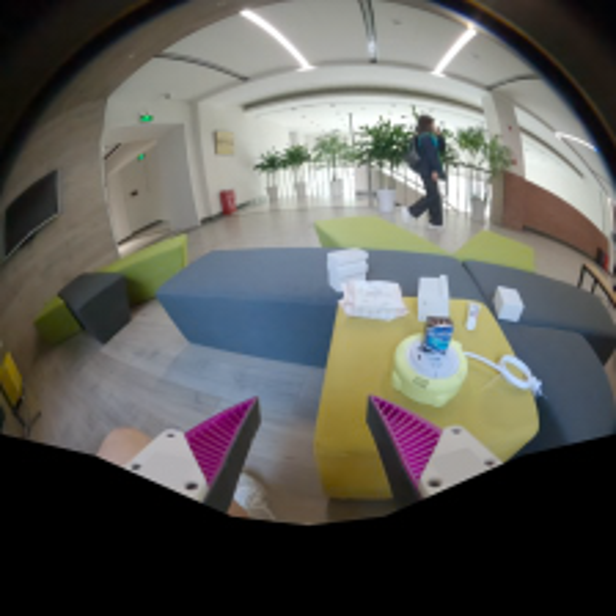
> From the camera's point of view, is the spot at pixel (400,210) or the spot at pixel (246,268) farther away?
spot at pixel (400,210)
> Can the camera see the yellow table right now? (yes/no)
Yes.
